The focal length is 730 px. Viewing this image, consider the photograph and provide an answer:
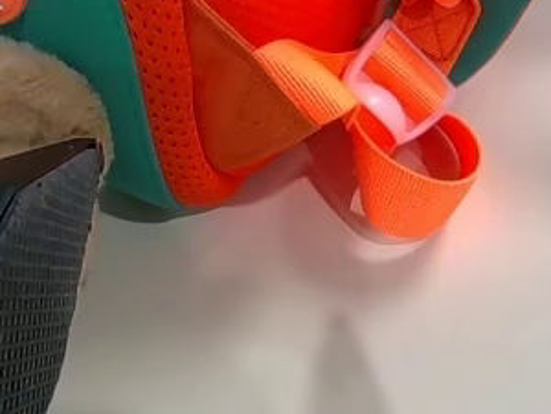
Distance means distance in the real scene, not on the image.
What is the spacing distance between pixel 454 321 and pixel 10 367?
0.155m

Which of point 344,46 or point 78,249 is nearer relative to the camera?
point 78,249

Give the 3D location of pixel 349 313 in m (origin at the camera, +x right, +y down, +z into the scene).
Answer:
(0.022, 0.030, 0.213)

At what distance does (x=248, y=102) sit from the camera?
18.5 centimetres

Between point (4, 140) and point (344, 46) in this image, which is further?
point (344, 46)

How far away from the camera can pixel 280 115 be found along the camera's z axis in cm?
18.5

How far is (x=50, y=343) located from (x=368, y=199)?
12.9 cm

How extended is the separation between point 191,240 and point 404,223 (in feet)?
0.227

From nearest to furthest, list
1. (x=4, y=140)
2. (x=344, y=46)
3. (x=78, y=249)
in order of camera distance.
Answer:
(x=78, y=249) → (x=4, y=140) → (x=344, y=46)

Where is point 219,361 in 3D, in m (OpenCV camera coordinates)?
(-0.015, 0.042, 0.208)

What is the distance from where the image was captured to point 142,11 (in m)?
0.158

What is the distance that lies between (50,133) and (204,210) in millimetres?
81

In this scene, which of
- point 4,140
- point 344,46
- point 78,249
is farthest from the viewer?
point 344,46

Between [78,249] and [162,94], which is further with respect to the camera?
[162,94]

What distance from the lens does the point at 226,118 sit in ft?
0.627

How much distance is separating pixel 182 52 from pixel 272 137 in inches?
1.39

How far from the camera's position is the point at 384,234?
228mm

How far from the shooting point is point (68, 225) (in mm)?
92

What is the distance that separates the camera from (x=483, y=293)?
0.212 meters

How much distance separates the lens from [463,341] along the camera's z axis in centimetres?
20.4

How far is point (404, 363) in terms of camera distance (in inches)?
7.94

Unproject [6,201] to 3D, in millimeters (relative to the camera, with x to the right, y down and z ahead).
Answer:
(-28, -1, 77)
